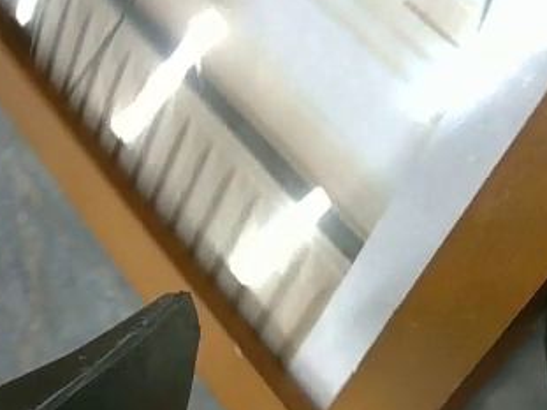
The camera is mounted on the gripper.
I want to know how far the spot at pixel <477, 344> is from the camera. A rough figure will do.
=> ~148 mm
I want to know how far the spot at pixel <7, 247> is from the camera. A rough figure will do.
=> ~317 mm
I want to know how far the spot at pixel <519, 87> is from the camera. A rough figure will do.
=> ~138 mm
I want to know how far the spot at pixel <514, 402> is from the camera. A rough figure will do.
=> ~158 mm
